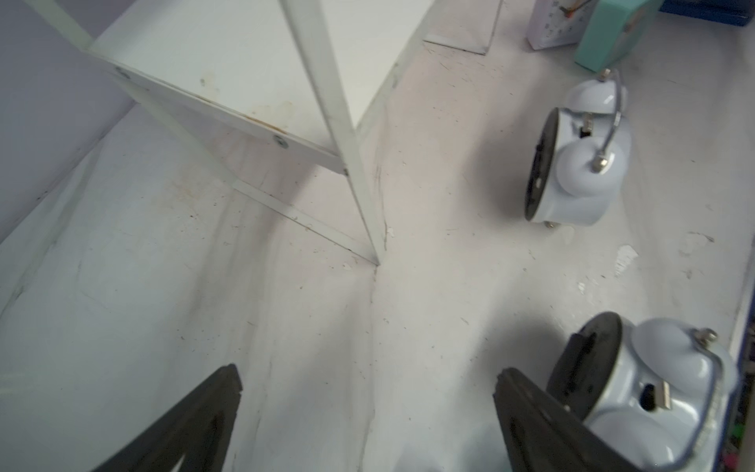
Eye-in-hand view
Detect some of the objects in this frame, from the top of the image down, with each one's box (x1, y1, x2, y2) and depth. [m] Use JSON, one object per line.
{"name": "teal alarm clock", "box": [575, 0, 663, 72], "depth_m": 0.262}
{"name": "white metal shelf rack", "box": [26, 0, 436, 264], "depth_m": 0.164}
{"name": "white square clock", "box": [526, 0, 598, 50], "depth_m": 0.298}
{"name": "white twin bell alarm clock", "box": [525, 69, 631, 226], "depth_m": 0.168}

